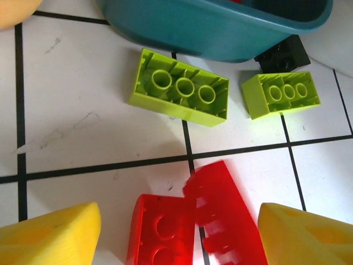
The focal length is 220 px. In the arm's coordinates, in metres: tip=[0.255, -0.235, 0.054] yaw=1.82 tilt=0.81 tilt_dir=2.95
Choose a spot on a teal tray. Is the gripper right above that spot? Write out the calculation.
Teal tray: at (210, 33)
Going straight down, the gripper lands at: (158, 208)
Gap right in the picture ≈ 0.022 m
Gap up in the picture ≈ 0.101 m
Picture right, in the arm's axes = (cos(yaw), sin(yaw)) = (cos(1.82), sin(1.82)) = (-0.247, 0.969)
Picture up, in the arm's axes = (-sin(yaw), cos(yaw)) = (-0.969, -0.247)
Move = gap right × picture right + gap up × picture up = 0.022 × (-0.247, 0.969) + 0.101 × (-0.969, -0.247) = (-0.103, -0.004) m
Goal = tip + move = (0.255, -0.235) + (-0.103, -0.004) = (0.152, -0.239) m
Distance to move = √((-0.103)² + (-0.004)²) = 0.103 m
Lined up (within 0.02 m)? 0.103 ≥ 0.02, so no
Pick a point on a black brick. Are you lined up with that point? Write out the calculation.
Black brick: at (283, 54)
Going straight down, the gripper lands at: (158, 208)
Gap right in the picture ≈ 0.100 m
Gap up in the picture ≈ 0.116 m
Picture right, in the arm's axes = (cos(yaw), sin(yaw)) = (cos(1.82), sin(1.82)) = (-0.247, 0.969)
Picture up, in the arm's axes = (-sin(yaw), cos(yaw)) = (-0.969, -0.247)
Move = gap right × picture right + gap up × picture up = 0.100 × (-0.247, 0.969) + 0.116 × (-0.969, -0.247) = (-0.137, 0.068) m
Goal = tip + move = (0.255, -0.235) + (-0.137, 0.068) = (0.118, -0.167) m
Distance to move = √((-0.137)² + 0.068²) = 0.153 m
Lined up (within 0.02 m)? 0.153 ≥ 0.02, so no
